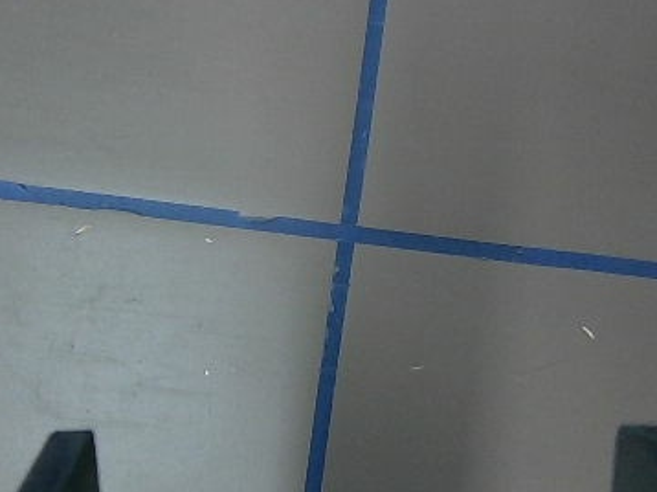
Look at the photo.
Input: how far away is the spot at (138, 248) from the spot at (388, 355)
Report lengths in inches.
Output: 6.2 inches
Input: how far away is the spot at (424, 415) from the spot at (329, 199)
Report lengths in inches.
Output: 5.5 inches
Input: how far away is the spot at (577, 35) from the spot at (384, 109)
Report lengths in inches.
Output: 4.6 inches
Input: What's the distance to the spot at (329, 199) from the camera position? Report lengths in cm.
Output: 49.5 centimeters
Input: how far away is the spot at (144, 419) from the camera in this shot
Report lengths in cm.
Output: 50.1 centimeters
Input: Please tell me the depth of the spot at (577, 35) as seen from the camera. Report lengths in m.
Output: 0.494 meters
